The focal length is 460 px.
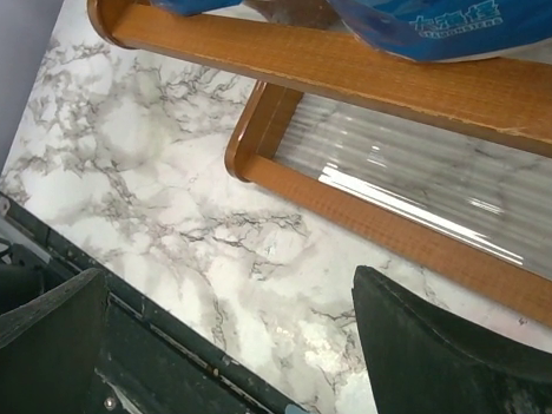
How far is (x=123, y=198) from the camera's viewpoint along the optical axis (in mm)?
472

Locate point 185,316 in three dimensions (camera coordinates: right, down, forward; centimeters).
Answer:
(-7.6, 9.2, 38.2)

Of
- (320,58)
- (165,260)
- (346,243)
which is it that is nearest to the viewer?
(320,58)

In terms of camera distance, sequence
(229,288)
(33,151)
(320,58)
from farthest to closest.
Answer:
(33,151)
(229,288)
(320,58)

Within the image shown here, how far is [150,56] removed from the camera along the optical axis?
49.9cm

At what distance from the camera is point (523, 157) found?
26.2cm

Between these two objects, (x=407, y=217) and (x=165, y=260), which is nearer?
(x=407, y=217)

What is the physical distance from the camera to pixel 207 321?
368 millimetres

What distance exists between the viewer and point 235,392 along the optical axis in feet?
1.143

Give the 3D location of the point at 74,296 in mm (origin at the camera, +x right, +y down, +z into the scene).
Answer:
(-54, 24, 119)

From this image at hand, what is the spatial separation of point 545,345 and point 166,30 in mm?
239

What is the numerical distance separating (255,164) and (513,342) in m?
0.267

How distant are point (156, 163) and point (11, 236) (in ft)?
0.974

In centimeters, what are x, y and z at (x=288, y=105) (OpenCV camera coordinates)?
(0.9, -7.7, 35.5)

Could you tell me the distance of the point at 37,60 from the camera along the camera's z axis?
0.713m

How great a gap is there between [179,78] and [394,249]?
295 mm

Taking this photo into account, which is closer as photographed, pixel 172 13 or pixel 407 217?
pixel 172 13

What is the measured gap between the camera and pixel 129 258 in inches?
17.45

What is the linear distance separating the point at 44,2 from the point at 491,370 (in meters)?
0.816

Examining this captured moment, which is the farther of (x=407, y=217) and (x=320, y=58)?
(x=407, y=217)

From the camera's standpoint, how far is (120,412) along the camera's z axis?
0.399m

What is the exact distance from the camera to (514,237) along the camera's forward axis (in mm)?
255

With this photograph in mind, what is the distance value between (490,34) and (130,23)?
17.8cm
